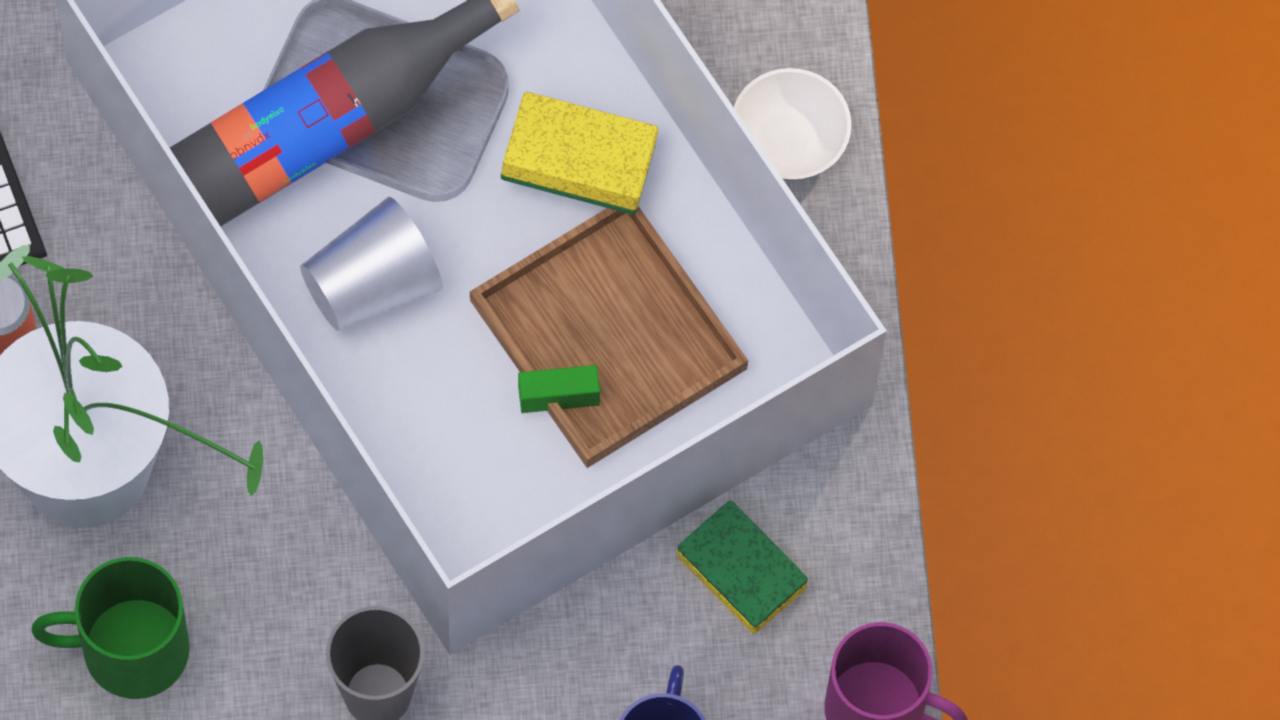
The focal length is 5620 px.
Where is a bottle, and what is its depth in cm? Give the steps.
Pixel: (325, 107)
Endpoints: (328, 51), (376, 131)
Span in pixels = sqrt((376 - 328)**2 + (131 - 51)**2) = 93 px
Real span ~ 7.5 cm
Distance from the camera = focal length * real span / span in pixels = 5620 * 7.5 / 93 = 453.2 cm
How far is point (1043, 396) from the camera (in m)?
5.313
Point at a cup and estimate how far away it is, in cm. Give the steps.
Pixel: (375, 662)
Endpoints: (327, 662), (422, 662)
Span in pixels = 422 - 327 = 95 px
Real span ~ 7.4 cm
Distance from the camera = focal length * real span / span in pixels = 5620 * 7.4 / 95 = 437.8 cm
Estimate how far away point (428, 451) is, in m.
4.507
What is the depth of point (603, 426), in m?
4.515
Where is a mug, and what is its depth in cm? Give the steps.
Pixel: (126, 627)
Endpoints: (90, 672), (164, 570)
Span in pixels = sqrt((164 - 90)**2 + (672 - 570)**2) = 126 px
Real span ~ 9.9 cm
Distance from the camera = focal length * real span / span in pixels = 5620 * 9.9 / 126 = 441.6 cm
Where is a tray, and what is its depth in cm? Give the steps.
Pixel: (613, 326)
Endpoints: (548, 243), (669, 417)
Span in pixels = sqrt((669 - 548)**2 + (417 - 243)**2) = 212 px
Real span ~ 17.8 cm
Distance from the camera = focal length * real span / span in pixels = 5620 * 17.8 / 212 = 471.9 cm
